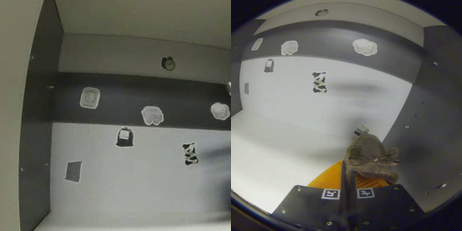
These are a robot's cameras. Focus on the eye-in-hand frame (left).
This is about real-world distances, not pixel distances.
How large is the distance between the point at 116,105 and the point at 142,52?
0.149 metres

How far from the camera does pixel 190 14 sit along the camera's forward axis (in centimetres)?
44.2

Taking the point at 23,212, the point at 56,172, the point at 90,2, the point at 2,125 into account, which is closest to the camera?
the point at 2,125

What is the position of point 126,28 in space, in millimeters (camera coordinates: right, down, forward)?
(21, -212, 518)

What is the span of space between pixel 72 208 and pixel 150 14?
0.462 metres

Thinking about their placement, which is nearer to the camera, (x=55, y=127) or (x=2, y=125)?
(x=2, y=125)

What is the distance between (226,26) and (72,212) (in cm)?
53.8

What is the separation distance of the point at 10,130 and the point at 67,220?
0.936ft

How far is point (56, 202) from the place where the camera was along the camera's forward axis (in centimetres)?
48.4

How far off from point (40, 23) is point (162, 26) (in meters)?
0.262

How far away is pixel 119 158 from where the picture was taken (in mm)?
501

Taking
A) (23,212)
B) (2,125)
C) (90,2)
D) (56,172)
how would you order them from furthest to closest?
(56,172), (90,2), (23,212), (2,125)

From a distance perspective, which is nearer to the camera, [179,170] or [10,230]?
[10,230]

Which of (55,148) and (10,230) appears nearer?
(10,230)

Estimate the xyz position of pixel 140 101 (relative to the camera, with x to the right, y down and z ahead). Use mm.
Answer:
(50, -32, 522)

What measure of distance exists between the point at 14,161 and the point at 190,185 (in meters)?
0.394

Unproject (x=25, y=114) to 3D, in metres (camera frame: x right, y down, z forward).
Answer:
(-0.118, -0.003, 0.319)

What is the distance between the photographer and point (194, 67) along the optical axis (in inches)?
21.43

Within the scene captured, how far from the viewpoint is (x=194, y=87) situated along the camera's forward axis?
1.754ft

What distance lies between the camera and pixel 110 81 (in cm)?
52.5

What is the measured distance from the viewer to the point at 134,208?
489 millimetres

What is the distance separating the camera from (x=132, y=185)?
495mm

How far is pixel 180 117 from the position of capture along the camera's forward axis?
1.709ft
